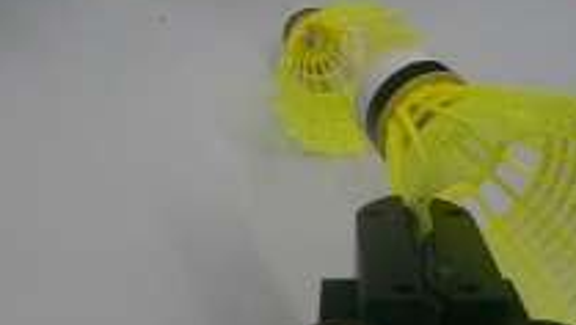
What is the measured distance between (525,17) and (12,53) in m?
0.270

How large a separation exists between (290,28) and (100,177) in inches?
4.13

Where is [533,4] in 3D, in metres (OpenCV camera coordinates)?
(0.149, -0.096, 0.355)

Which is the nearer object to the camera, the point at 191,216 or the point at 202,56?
the point at 191,216

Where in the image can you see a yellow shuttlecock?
(547, 172)

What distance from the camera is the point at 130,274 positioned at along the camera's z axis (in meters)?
0.210

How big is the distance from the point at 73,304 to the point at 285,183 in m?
0.089

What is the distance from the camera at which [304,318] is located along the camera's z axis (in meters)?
0.200

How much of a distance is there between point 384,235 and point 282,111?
18.0cm

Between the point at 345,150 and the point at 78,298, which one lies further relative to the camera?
the point at 345,150

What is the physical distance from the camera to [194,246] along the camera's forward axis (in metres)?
0.219

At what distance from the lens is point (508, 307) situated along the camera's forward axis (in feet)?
0.244

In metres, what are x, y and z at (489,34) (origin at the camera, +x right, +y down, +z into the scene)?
(0.112, -0.071, 0.328)

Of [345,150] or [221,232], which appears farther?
[345,150]

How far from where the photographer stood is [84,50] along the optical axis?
295 millimetres

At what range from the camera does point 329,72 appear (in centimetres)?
26.0

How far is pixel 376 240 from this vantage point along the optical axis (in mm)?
91

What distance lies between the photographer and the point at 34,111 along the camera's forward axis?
0.264 m
